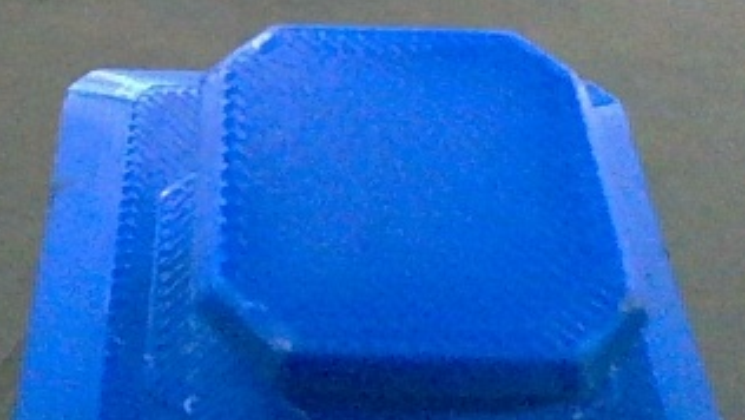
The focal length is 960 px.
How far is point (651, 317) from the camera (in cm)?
6.4
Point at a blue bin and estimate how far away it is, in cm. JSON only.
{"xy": [411, 289], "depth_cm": 6.1}
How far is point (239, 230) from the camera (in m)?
0.062
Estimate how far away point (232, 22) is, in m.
0.652
